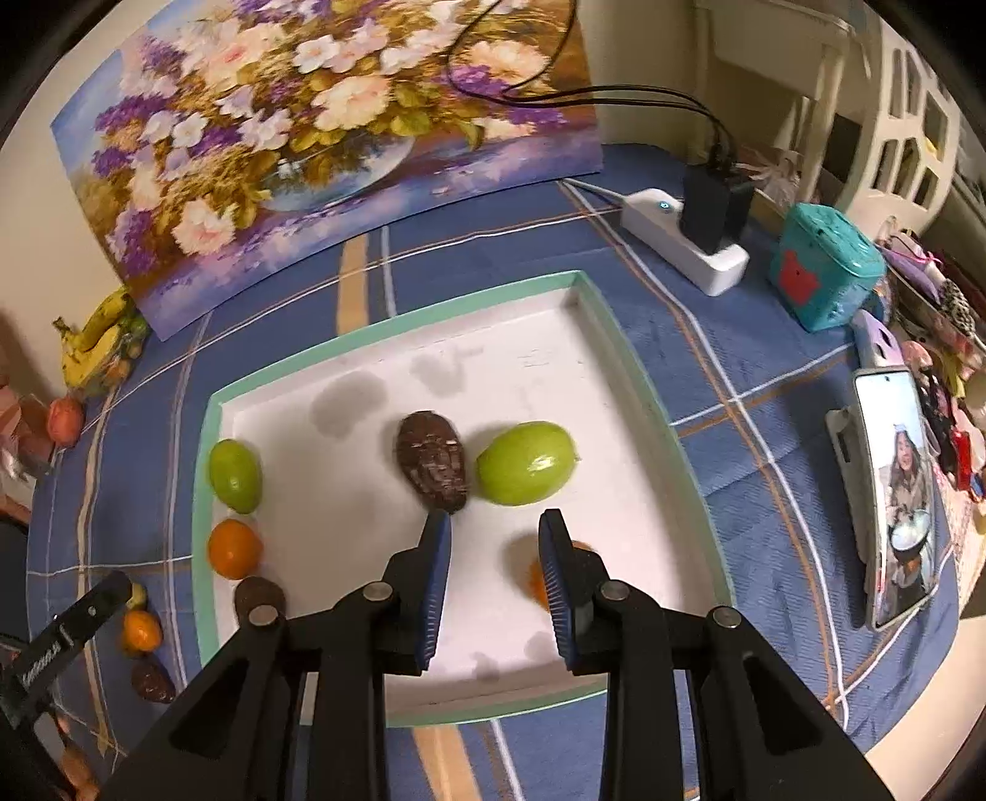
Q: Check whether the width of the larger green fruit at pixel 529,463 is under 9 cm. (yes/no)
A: yes
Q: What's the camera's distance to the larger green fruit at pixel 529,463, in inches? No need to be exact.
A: 7 in
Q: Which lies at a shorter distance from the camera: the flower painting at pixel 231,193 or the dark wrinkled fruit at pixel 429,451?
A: the dark wrinkled fruit
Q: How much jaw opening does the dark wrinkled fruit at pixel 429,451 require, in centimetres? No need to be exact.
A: 3 cm
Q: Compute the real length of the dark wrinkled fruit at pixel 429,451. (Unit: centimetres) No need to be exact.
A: 6 cm
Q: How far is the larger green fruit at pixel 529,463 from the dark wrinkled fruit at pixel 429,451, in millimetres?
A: 51 mm
